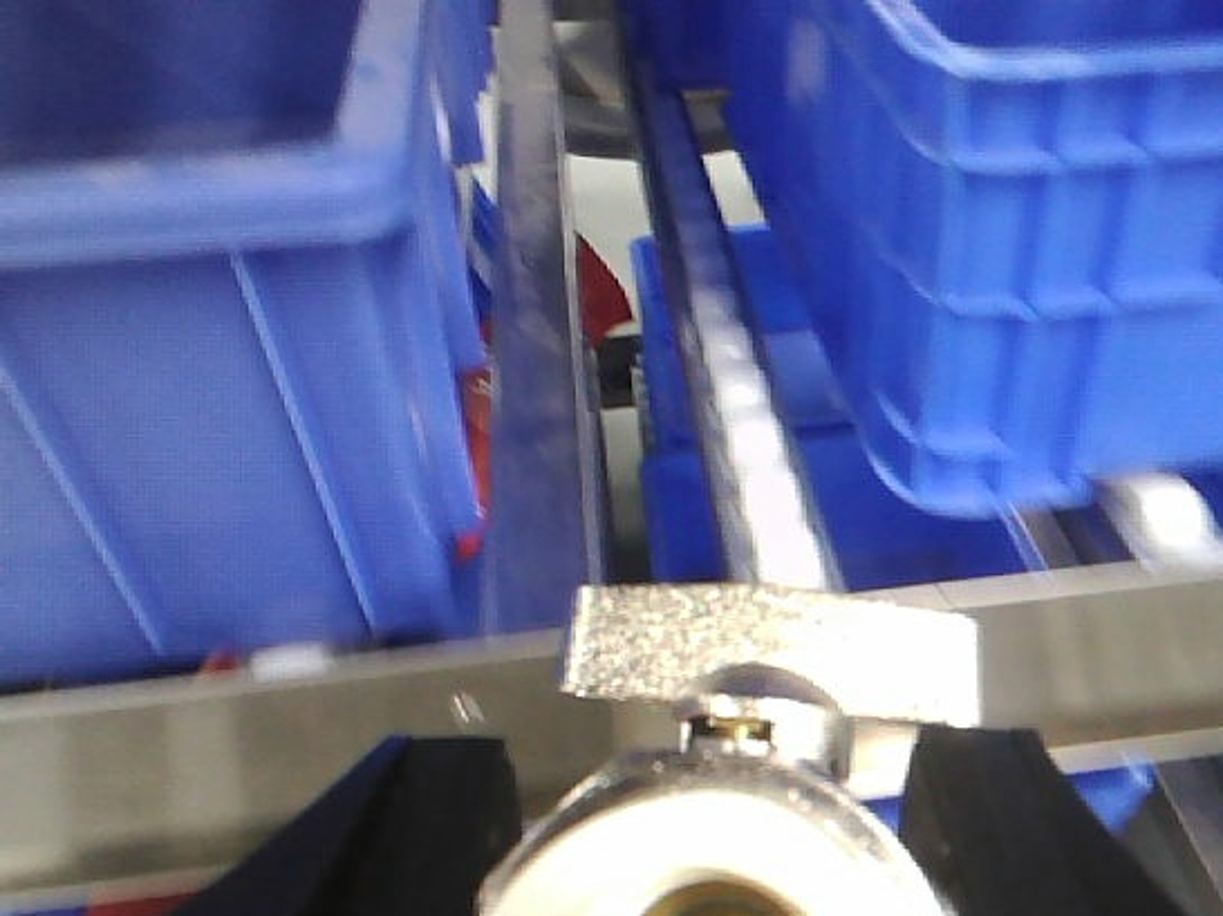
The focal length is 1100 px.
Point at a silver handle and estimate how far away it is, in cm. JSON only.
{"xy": [773, 650], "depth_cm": 18.5}
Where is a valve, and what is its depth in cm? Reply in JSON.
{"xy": [673, 874], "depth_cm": 9.8}
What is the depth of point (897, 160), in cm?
36.8
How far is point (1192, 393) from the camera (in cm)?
40.5
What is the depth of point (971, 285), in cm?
36.2
